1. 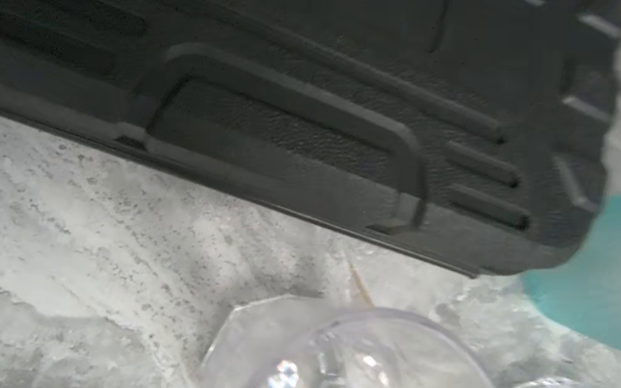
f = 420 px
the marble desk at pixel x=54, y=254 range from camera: 158 mm
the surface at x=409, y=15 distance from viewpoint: 146 mm
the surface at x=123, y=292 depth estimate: 167 mm
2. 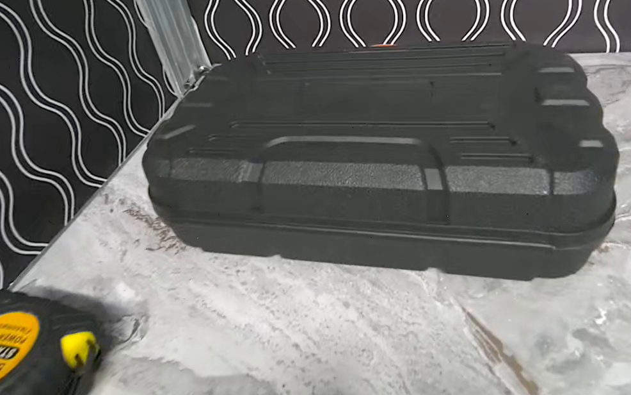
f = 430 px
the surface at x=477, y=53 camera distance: 262 mm
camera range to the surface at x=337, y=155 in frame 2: 211 mm
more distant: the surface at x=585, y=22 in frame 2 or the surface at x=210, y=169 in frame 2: the surface at x=585, y=22 in frame 2
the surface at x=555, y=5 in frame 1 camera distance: 169 mm
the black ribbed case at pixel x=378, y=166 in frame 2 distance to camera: 200 mm
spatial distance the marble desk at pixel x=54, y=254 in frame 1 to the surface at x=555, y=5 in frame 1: 212 mm
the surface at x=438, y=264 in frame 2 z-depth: 216 mm
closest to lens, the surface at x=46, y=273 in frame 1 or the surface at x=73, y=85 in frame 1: the surface at x=73, y=85 in frame 1
